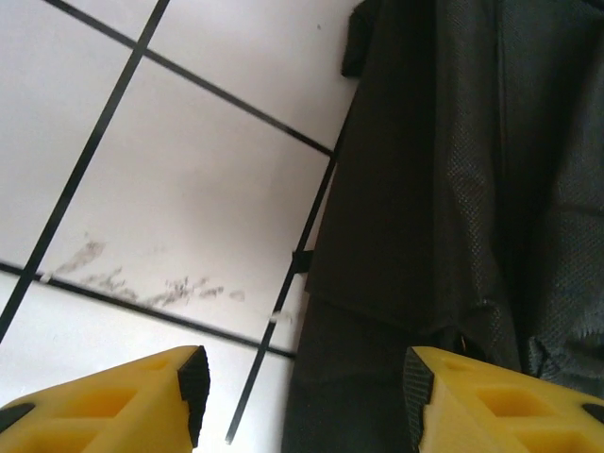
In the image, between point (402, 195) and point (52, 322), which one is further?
point (402, 195)

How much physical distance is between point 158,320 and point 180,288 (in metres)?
0.016

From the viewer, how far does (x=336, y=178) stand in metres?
0.181

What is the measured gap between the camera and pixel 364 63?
0.186m

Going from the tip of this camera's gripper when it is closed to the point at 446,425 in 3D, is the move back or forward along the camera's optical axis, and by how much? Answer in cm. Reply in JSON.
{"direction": "back", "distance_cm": 2.3}

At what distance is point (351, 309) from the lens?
0.176 metres

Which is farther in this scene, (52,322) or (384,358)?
(384,358)

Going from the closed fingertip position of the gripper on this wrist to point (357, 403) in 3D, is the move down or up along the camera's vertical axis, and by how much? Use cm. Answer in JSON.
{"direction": "down", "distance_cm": 4.8}

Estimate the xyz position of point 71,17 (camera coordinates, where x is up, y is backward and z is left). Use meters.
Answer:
(0.082, -0.144, 0.089)

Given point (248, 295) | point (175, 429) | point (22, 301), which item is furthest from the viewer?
point (248, 295)

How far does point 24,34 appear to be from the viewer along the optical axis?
0.138 metres

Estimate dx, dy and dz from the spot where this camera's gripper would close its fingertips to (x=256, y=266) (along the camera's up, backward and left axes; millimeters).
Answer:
(17, -79, 22)

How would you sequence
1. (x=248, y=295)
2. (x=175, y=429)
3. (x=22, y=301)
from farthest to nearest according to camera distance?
(x=248, y=295)
(x=22, y=301)
(x=175, y=429)

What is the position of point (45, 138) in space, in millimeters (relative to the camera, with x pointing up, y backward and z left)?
(34, -141, 97)

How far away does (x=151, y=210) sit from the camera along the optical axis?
15.5cm

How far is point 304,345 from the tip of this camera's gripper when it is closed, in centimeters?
8.3

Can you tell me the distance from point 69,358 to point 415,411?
0.129 metres

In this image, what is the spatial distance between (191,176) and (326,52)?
9.4 centimetres

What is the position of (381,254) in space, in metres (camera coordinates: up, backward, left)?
(-0.012, -0.178, -0.039)

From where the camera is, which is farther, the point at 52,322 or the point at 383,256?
the point at 383,256

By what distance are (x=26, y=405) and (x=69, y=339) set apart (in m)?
0.089

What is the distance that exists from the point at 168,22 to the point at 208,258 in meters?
0.103

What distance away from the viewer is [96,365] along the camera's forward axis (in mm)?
146

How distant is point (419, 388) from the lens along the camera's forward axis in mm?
86

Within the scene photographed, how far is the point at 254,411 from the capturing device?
17.1 cm

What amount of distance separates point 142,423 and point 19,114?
13.3 cm

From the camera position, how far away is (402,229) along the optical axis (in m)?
0.179
